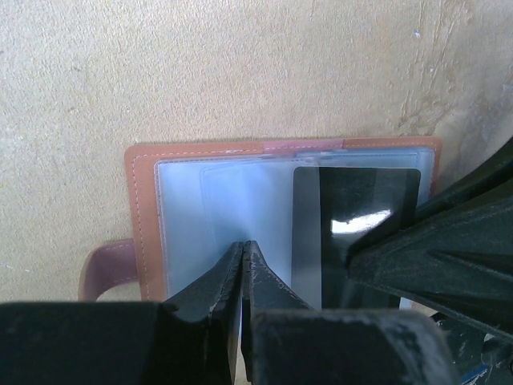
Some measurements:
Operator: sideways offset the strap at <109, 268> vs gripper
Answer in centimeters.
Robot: left: 5.9
